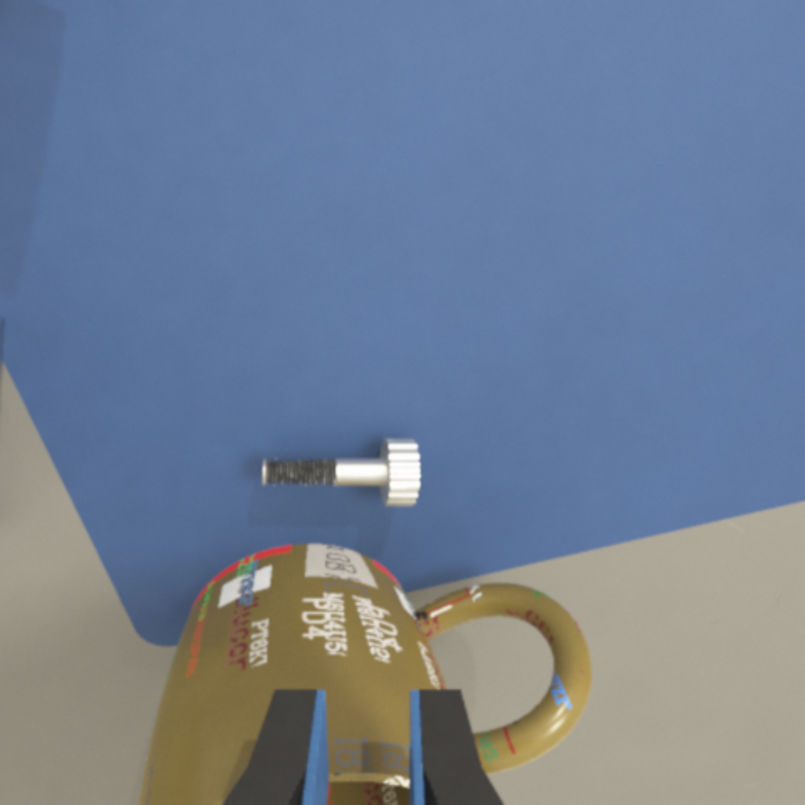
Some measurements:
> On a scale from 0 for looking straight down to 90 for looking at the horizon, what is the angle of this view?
approx. 32°
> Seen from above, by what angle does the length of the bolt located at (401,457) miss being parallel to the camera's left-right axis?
approx. 6°
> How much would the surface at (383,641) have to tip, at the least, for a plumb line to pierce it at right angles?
approx. 85°
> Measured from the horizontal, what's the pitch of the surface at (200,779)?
approx. 90°
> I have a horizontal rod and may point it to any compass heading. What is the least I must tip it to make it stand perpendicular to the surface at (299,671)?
approx. 3°
